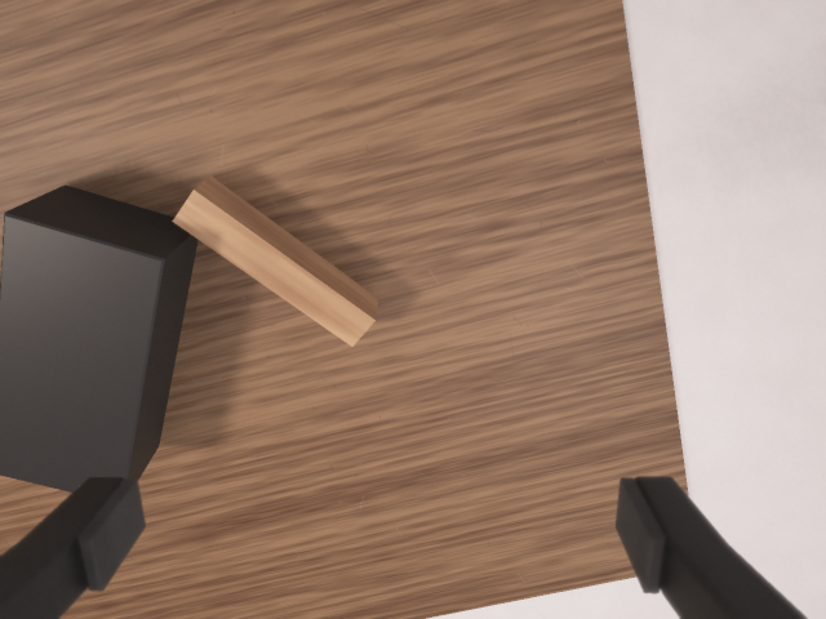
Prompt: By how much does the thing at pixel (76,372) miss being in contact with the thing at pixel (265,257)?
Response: 0.4 cm.

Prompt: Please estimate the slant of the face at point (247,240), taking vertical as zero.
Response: 90 degrees.

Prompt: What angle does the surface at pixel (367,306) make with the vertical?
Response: 1 degree.

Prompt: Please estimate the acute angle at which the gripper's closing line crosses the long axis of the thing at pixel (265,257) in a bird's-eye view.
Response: 40 degrees.

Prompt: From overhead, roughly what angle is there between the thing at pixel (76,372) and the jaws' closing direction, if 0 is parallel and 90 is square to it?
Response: 71 degrees.

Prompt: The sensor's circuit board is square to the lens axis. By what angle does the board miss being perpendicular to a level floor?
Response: 66 degrees.

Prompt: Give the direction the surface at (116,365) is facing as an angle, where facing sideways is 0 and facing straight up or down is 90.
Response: 90 degrees.

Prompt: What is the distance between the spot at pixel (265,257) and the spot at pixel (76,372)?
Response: 8.3 cm.

